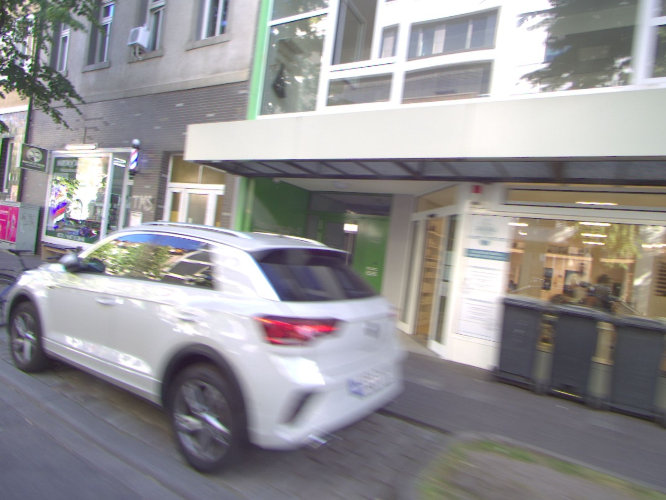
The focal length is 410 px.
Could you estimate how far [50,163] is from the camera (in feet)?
42.5

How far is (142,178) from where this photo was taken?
10.3 meters

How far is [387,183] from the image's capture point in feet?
24.5

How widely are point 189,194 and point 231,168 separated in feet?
7.90

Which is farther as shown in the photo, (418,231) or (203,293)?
(418,231)

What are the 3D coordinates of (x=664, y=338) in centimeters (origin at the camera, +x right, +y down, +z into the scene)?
(346, 88, 415)

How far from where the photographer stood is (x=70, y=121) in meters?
12.5

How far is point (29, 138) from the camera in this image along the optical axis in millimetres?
13902

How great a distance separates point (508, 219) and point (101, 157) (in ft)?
34.9

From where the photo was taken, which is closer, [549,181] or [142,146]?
[549,181]

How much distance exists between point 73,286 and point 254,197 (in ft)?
16.3

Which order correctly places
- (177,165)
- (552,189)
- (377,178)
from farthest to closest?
(177,165) → (377,178) → (552,189)

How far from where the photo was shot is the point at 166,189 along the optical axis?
399 inches

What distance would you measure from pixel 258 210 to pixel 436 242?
419 cm

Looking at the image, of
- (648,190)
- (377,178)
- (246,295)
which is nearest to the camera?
(246,295)

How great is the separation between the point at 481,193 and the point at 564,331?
2.15 metres

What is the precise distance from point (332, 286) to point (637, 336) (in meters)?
3.55

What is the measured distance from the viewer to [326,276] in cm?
303

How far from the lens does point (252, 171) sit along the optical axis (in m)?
7.47

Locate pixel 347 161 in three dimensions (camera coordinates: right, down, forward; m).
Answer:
(0.20, -1.15, 5.60)

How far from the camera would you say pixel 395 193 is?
8487 mm

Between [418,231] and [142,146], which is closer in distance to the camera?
[418,231]

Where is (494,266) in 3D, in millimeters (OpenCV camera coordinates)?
(2286, 227, 5743)
